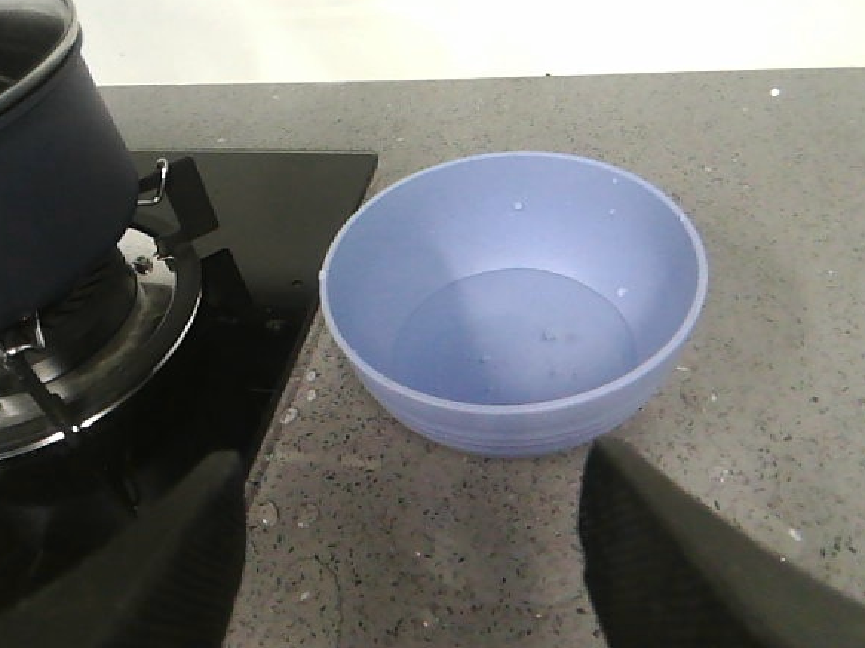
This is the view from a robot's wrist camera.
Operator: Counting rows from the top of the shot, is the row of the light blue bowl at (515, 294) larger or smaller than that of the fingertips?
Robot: Smaller
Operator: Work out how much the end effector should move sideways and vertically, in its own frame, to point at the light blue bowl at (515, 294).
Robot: Right by 4.9 cm; down by 4.7 cm
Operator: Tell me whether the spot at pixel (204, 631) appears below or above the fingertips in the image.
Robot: Below
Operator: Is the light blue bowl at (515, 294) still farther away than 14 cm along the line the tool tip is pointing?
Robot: Yep
